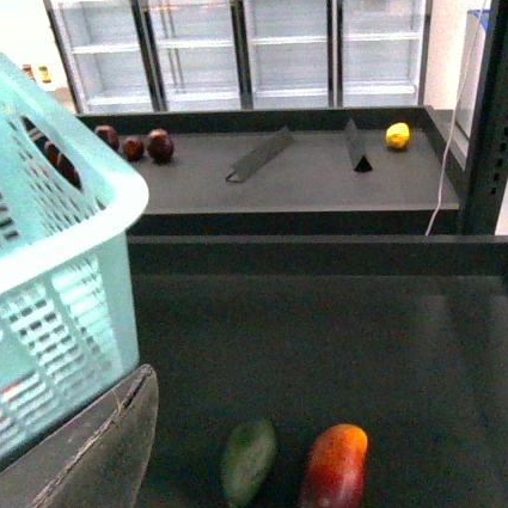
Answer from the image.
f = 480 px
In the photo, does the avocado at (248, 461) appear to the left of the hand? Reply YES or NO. YES
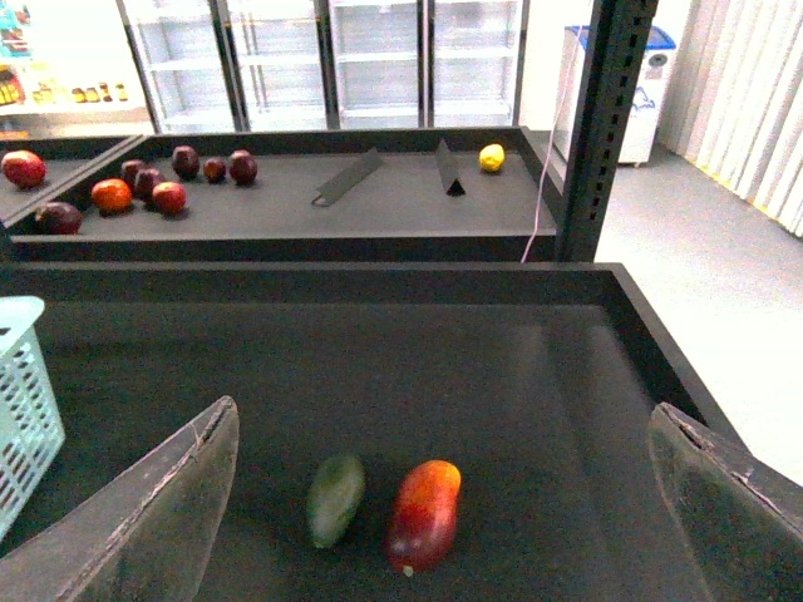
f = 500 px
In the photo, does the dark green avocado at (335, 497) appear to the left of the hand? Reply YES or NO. YES
